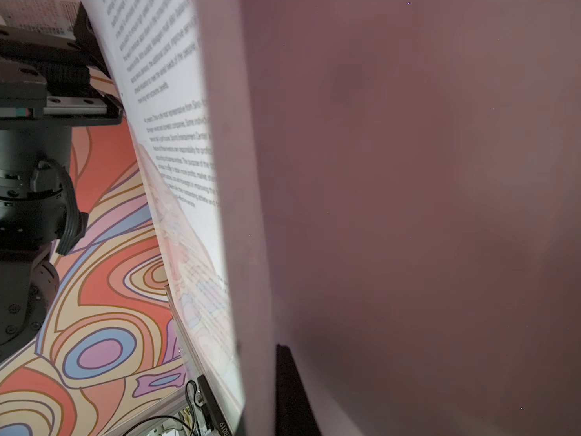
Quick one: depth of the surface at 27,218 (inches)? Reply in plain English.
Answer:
The range from the camera to the surface at 27,218 is 7.0 in.
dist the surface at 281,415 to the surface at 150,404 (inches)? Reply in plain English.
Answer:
The distance of the surface at 281,415 from the surface at 150,404 is about 28.4 in.
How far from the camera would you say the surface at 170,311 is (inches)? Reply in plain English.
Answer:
The surface at 170,311 sits 22.0 in from the camera.
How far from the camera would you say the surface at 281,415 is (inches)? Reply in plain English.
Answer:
The scene depth at the surface at 281,415 is 2.6 in.
